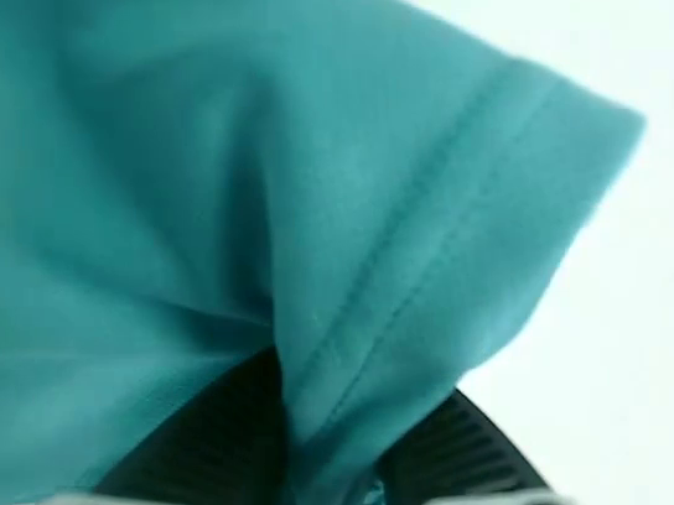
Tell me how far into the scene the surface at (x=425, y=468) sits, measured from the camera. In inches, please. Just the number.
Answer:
3.5
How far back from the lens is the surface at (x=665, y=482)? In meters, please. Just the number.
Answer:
0.182
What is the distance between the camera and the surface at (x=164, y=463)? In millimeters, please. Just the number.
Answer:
88
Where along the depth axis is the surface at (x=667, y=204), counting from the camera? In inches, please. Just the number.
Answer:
6.5
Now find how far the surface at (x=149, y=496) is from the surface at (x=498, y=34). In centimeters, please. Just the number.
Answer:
13.8
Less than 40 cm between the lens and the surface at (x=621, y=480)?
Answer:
yes
